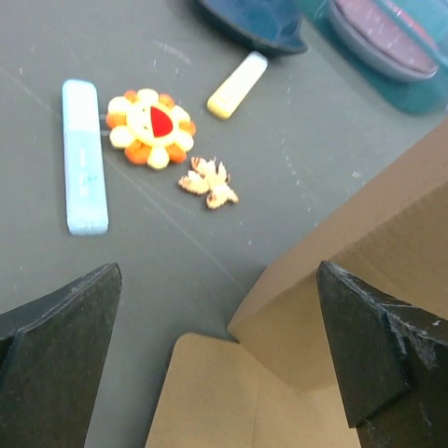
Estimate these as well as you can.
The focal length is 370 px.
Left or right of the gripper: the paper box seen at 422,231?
right

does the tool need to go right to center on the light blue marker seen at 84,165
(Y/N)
N

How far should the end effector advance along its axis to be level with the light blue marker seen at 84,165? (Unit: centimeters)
9.3 centimeters

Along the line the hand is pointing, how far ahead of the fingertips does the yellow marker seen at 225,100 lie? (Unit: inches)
8.3 inches

